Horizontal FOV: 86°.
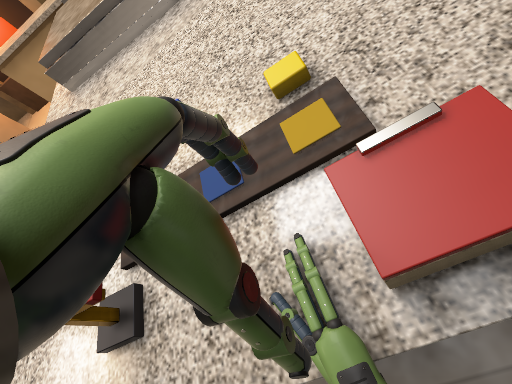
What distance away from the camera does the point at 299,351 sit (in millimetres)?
138

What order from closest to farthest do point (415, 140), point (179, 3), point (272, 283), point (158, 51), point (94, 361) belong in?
point (415, 140) → point (272, 283) → point (94, 361) → point (158, 51) → point (179, 3)

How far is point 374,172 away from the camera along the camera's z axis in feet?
0.984

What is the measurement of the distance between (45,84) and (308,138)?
14.008 ft

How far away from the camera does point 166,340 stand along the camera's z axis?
434 mm

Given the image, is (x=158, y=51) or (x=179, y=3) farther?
(x=179, y=3)

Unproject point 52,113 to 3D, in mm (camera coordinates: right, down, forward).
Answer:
(-875, -338, 1177)

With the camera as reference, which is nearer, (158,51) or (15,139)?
(15,139)

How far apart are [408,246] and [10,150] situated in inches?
11.14

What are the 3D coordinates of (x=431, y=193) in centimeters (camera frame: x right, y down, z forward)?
(16.9, 0.1, 26.4)

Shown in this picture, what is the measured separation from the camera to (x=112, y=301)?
497mm

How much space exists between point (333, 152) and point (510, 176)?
8.21 inches

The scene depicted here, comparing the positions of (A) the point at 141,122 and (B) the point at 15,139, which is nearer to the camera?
(B) the point at 15,139

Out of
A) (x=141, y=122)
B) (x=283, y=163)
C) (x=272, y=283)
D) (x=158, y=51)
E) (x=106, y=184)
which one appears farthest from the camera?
(x=158, y=51)

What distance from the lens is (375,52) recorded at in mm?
470

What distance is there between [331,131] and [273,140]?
0.337 ft

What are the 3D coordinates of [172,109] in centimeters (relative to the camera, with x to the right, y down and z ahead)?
(-3.4, -3.4, 11.2)

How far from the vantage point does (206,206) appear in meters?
0.090

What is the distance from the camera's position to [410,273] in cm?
26.8

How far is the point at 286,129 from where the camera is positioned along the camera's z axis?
0.470m

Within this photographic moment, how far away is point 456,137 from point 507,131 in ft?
0.127

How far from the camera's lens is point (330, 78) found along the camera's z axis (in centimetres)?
49.5

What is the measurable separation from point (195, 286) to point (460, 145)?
0.968ft
